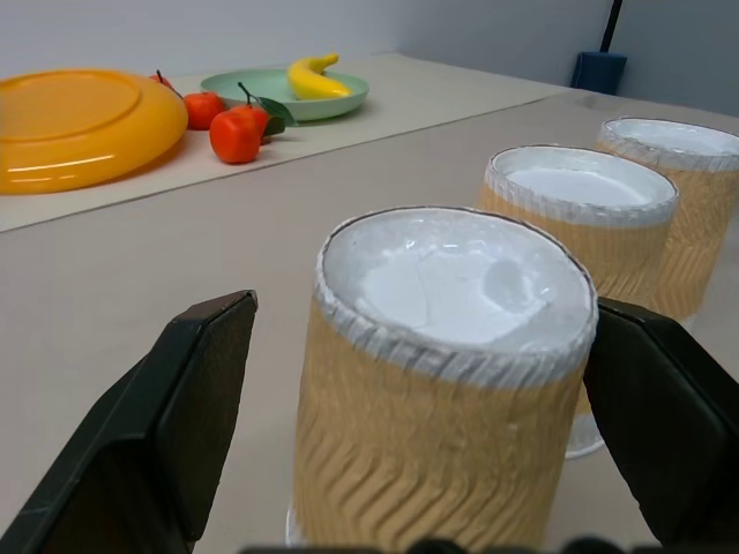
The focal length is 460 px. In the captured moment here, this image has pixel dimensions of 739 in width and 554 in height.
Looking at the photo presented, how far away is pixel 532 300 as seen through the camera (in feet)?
0.255

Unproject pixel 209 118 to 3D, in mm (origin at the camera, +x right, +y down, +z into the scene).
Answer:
(-152, -154, 432)

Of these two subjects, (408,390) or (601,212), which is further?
(601,212)

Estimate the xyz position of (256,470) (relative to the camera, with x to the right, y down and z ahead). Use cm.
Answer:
(-3.3, 5.6, 13.2)

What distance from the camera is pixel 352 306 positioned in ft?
0.242

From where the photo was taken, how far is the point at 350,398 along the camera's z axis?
7.6 centimetres

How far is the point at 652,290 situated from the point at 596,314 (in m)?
0.075

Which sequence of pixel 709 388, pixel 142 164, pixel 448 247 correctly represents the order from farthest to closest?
1. pixel 142 164
2. pixel 448 247
3. pixel 709 388

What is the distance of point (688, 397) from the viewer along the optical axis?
0.210 feet

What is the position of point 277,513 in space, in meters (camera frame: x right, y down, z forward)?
(-0.024, 0.062, 0.121)

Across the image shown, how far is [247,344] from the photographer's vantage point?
9.5 centimetres

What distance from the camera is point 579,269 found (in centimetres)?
8.4

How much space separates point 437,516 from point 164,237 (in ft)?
0.765

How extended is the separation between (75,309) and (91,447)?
0.566ft

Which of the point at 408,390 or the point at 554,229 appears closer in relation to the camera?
the point at 408,390

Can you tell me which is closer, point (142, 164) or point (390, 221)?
point (390, 221)

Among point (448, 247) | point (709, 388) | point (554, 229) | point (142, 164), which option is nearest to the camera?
point (709, 388)

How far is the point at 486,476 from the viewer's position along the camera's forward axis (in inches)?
2.95

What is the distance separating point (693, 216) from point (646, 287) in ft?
0.179

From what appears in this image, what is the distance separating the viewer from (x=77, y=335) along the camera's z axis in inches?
7.33

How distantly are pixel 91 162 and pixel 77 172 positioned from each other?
0.038 ft

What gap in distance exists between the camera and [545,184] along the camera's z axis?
13.2 centimetres

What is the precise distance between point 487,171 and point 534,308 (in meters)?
0.075
